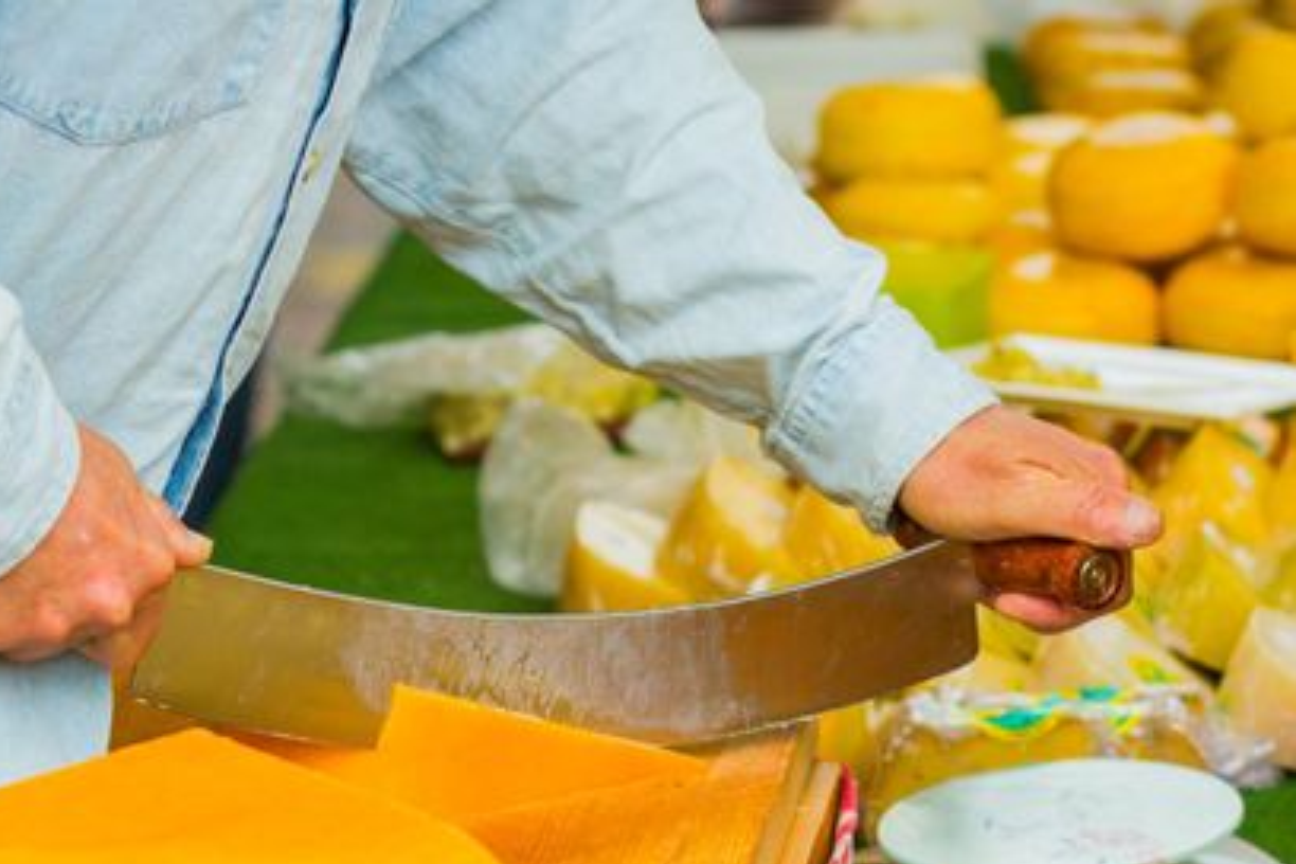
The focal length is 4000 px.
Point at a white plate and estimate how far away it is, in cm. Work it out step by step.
Position in the image: (1062, 824)
Opposite edges: (881, 837), (1243, 808)
Apparent span = √((1243 − 881)² + (837 − 808)²) = 363 px
Actual span ≈ 17.7 cm
Distance = focal length × actual span ÷ apparent span = 4000 × 17.7 ÷ 363 = 195.0 cm
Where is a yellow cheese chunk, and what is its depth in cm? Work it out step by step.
Position in the image: (503, 757)
Opposite edges: (379, 748), (703, 770)
Apparent span = √((703 − 379)² + (770 − 748)²) = 325 px
Actual span ≈ 13.8 cm
Distance = focal length × actual span ÷ apparent span = 4000 × 13.8 ÷ 325 = 169.8 cm
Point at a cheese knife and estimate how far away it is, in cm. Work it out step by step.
Position in the image: (601, 655)
Opposite edges: (135, 675), (1126, 598)
Apparent span = √((1126 − 135)² + (675 − 598)²) = 994 px
Actual span ≈ 44.3 cm
Distance = focal length × actual span ÷ apparent span = 4000 × 44.3 ÷ 994 = 178.3 cm
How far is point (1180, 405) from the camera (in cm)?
236.9
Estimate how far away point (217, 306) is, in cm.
165.9
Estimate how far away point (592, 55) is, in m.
1.845
